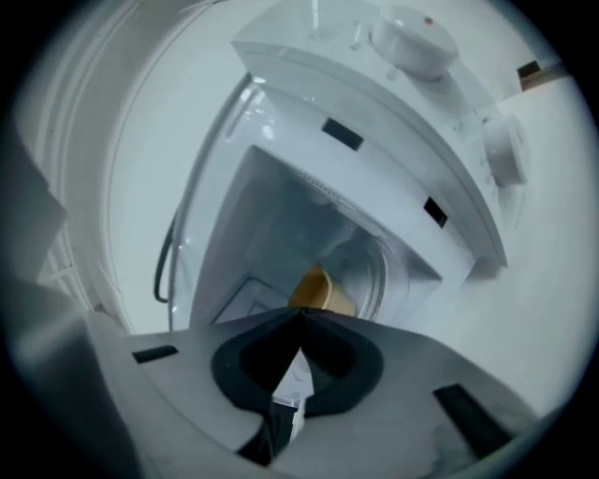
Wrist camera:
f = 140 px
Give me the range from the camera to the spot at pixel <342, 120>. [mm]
68 mm
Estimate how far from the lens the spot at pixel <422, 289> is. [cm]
11 cm
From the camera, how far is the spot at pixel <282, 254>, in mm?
421 mm
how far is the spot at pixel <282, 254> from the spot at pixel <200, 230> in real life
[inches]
13 in
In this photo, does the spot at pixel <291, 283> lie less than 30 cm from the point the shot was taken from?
No
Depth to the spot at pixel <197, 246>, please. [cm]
10 cm
